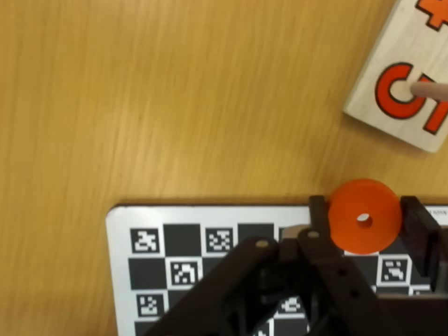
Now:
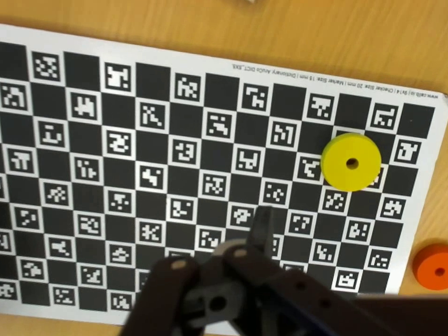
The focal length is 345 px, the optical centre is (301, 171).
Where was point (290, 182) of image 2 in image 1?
out of view
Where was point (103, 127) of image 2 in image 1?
hidden
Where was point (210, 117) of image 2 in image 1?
[385, 264]
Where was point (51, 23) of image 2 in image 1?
[223, 196]
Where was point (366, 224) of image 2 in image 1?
out of view
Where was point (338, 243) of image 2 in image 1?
out of view
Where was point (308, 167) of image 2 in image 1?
out of view
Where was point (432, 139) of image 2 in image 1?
out of view
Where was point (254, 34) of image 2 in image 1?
[425, 176]
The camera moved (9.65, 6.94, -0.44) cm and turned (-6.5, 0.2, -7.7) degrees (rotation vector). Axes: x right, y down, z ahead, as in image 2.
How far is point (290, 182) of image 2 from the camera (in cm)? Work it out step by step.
In image 1: out of view, so can't triangulate
Depth ~ 22.3 cm
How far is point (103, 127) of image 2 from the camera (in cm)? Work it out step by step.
In image 1: hidden, so can't triangulate
Depth ~ 20.8 cm
